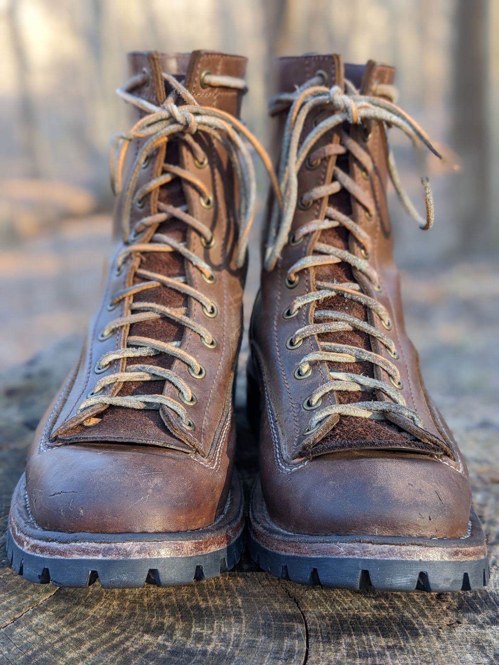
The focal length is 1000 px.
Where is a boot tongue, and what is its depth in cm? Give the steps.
Location: (169, 229)
Endpoints: (132, 442), (193, 53)
Size in the image = √((193 − 132)² + (442 − 53)²) = 394 px
Physical size ≈ 22.6 cm
Distance from the camera = focal length × physical size / size in the image = 1000 × 22.6 / 394 = 57.4 cm
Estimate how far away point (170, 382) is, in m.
0.519
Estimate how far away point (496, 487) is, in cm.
58.9
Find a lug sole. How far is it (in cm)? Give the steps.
Location: (369, 557)
Endpoints: (249, 543), (488, 569)
Size in the image = √((488 − 249)² + (569 − 543)²) = 240 px
Physical size ≈ 11.2 cm
Distance from the camera = focal length × physical size / size in the image = 1000 × 11.2 / 240 = 46.7 cm
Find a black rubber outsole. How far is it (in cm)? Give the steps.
Location: (122, 567)
Endpoints: (15, 569), (234, 565)
Size in the image = √((234 − 15)² + (569 − 565)²) = 219 px
Physical size ≈ 10.1 cm
Distance from the camera = focal length × physical size / size in the image = 1000 × 10.1 / 219 = 46.1 cm
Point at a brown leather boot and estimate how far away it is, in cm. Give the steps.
Location: (155, 354)
Endpoints: (111, 586), (207, 55)
Size in the image = √((207 − 111)² + (586 − 55)²) = 540 px
Physical size ≈ 28.8 cm
Distance from the camera = focal length × physical size / size in the image = 1000 × 28.8 / 540 = 53.3 cm
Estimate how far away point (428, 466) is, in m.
0.485
